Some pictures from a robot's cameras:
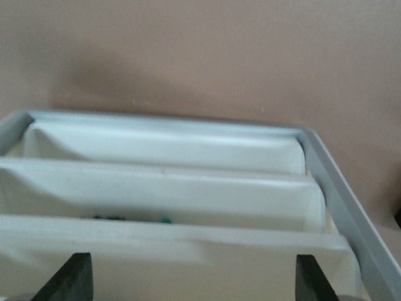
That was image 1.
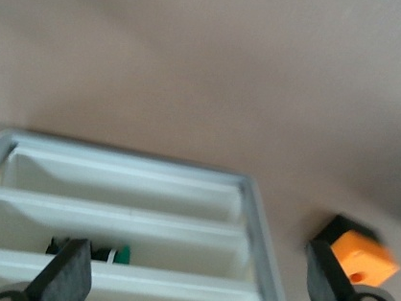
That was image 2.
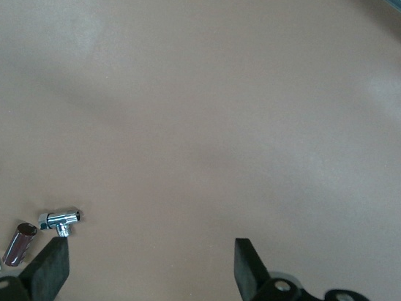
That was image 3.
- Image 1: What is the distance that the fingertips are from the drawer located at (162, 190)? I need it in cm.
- approx. 11.3 centimeters
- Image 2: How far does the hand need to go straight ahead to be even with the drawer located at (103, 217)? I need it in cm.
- approx. 18.5 centimeters
